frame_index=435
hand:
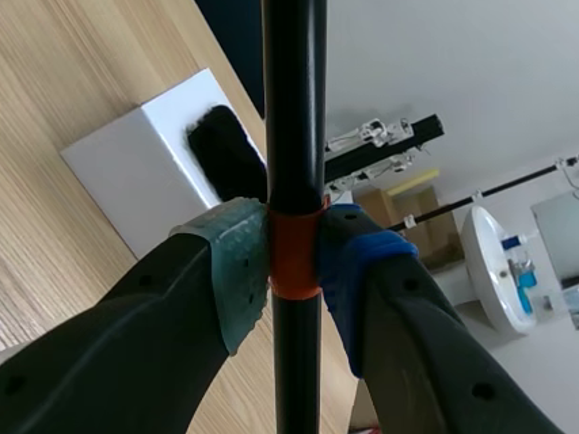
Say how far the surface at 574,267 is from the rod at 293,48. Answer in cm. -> Approximately 256.1 cm.
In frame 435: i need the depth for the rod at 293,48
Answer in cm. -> Roughly 10.6 cm.
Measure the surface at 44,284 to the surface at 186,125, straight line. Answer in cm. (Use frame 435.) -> Roughly 13.4 cm in a straight line.
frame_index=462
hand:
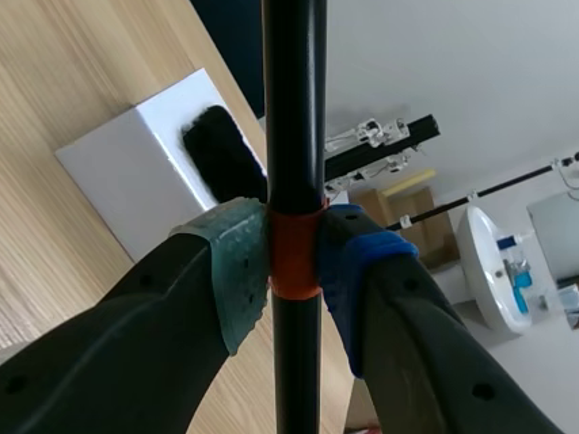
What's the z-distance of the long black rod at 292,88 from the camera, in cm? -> Depth: 11.1 cm.
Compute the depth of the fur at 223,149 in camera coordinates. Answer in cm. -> I'd say 39.8 cm.
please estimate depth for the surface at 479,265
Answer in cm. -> It's about 211.2 cm away.
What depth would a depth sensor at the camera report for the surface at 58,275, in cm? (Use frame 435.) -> I'd estimate 34.0 cm.
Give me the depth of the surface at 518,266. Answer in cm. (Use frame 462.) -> I'd say 232.0 cm.
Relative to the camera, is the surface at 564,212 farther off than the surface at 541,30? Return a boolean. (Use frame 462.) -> true
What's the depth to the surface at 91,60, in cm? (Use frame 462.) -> I'd say 43.6 cm.
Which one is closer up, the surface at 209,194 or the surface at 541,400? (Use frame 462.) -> The surface at 209,194.
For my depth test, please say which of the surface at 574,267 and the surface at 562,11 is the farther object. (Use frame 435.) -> The surface at 574,267, by depth.
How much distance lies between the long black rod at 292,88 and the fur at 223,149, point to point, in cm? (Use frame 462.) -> Estimated: 29.3 cm.
